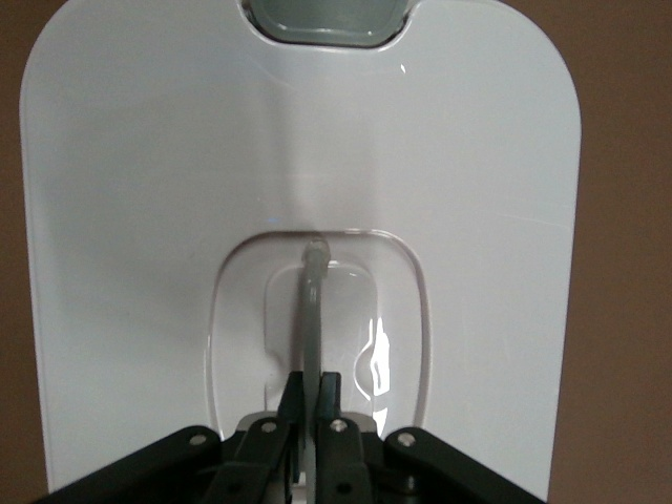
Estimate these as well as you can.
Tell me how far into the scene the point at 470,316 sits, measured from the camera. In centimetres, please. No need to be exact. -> 19 cm.
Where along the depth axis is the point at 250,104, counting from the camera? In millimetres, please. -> 158 mm.
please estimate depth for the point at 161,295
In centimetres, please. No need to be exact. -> 17 cm.
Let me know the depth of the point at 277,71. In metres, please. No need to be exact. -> 0.16 m.
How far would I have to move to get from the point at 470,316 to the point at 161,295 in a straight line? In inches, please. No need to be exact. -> 5 in.
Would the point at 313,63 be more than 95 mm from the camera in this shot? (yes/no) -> Yes.
